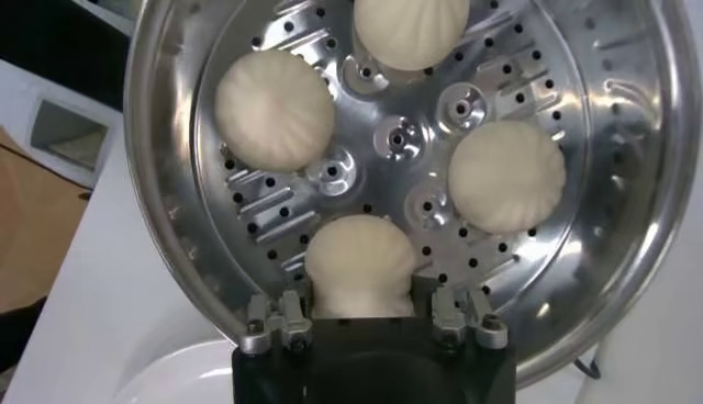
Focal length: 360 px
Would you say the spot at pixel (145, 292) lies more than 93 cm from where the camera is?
no
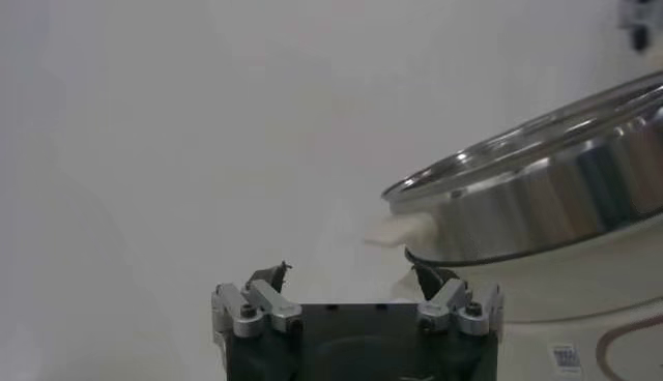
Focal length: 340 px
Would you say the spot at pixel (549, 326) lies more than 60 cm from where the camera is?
no
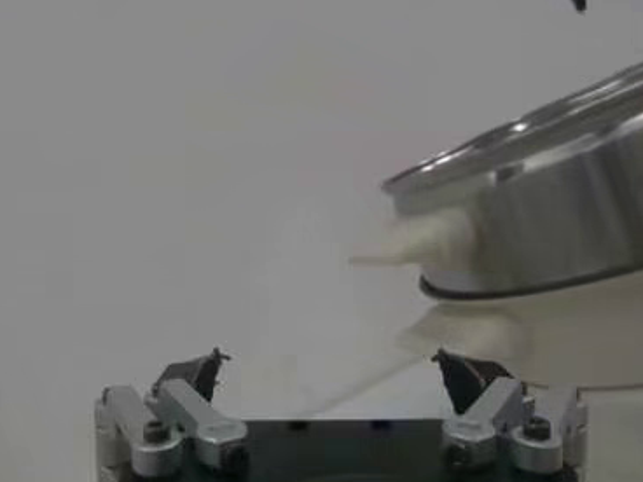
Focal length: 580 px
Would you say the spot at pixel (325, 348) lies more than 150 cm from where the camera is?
no
